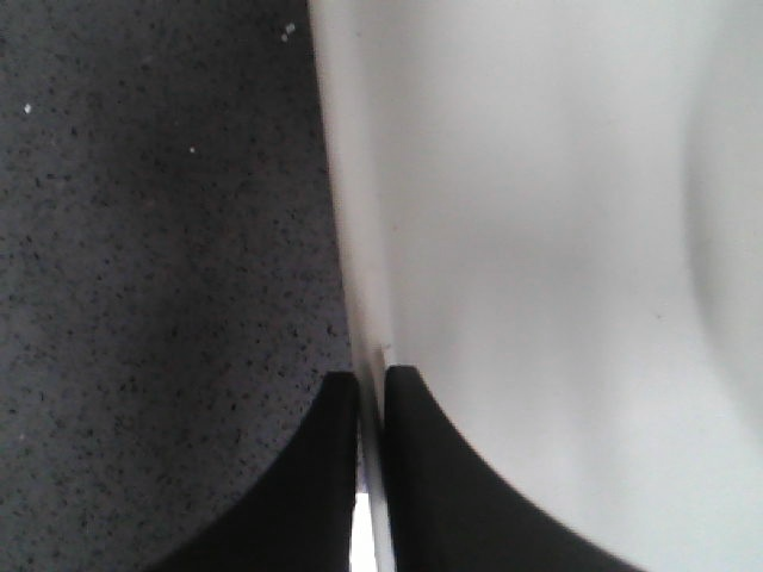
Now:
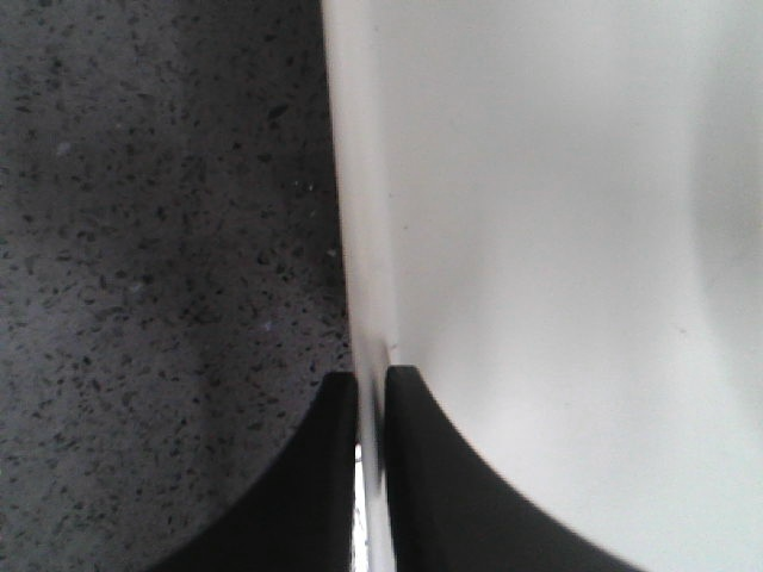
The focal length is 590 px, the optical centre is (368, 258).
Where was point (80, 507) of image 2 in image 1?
[26, 346]
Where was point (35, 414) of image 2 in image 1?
out of view
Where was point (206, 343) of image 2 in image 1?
[111, 218]
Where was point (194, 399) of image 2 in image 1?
[105, 259]
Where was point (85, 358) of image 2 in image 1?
[26, 235]
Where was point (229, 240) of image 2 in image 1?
[123, 145]
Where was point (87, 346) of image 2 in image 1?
[28, 227]
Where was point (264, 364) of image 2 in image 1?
[152, 230]
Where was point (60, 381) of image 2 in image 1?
[9, 254]
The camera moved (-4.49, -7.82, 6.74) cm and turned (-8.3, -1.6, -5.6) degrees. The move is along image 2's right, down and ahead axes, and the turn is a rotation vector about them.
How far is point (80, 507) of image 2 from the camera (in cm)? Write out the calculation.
Same point in image 1: (26, 346)
Lens distortion: small
With the camera's turn undone = (26, 346) rotated by (8.3, 1.6, 5.6) degrees = (47, 227)
Disparity in y = 227 - 507 = -280 px
Pixels from centre = 227 - 258 = -31 px
Depth = (focal length * move down - pixels from centre * move ahead) / disparity = (590 * (-7.82) - (-31) * 6.74) / (-280) = (-4613.8 - (-208.94)) / (-280) = -4404.86 / (-280) = 15.7 cm
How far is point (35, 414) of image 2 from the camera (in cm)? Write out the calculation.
Same point in image 1: out of view, so can't triangulate
Estimated depth ~ 15.5 cm
